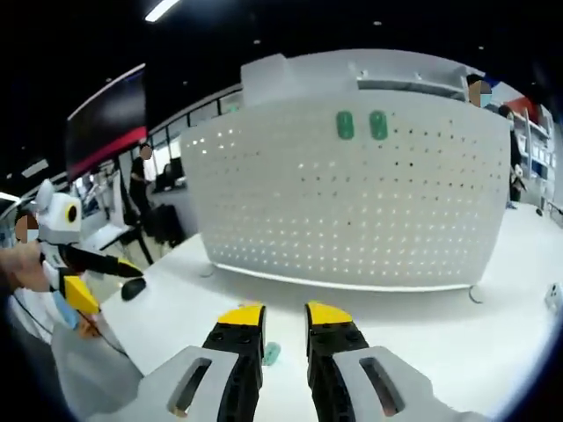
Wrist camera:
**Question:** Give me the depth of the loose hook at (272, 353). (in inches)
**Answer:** The camera is 9.3 in from the loose hook at (272, 353).

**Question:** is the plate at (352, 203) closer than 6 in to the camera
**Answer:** No

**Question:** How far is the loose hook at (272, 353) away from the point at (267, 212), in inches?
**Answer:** 10.1 in

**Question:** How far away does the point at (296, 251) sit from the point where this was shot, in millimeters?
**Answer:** That's 371 mm.

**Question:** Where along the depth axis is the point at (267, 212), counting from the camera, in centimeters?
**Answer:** Maybe 35.8 cm.

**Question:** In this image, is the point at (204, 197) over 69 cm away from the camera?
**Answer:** No

